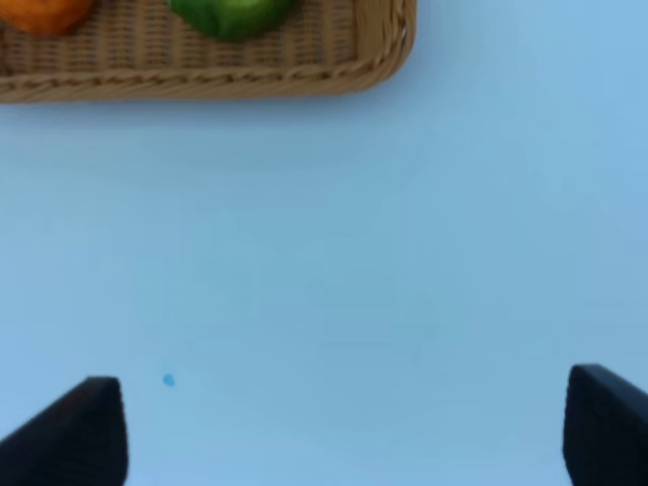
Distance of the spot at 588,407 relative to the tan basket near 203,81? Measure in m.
0.287 m
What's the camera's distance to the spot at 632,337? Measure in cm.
36.5 cm
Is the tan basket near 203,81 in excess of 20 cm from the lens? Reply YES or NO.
YES
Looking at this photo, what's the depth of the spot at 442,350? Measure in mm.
368 mm
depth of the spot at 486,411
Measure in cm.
36.0 cm
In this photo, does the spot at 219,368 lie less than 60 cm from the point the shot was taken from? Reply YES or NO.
YES
